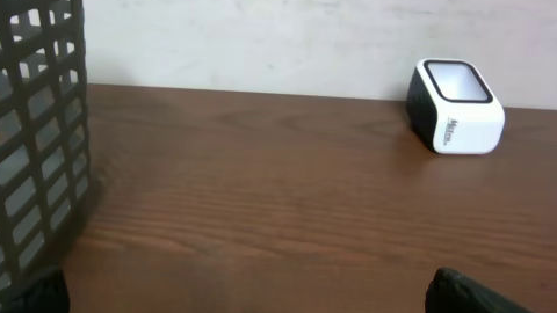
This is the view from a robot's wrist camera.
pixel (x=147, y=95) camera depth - 21.8 in
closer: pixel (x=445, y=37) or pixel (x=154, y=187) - pixel (x=154, y=187)
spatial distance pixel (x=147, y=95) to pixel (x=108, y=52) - 3.2 in
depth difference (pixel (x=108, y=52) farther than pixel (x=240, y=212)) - 6.6 in
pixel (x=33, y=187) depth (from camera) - 9.0 in
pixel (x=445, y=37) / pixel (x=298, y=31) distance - 8.4 in
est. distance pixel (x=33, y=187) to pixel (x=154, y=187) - 6.0 in
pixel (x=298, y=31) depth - 21.2 in
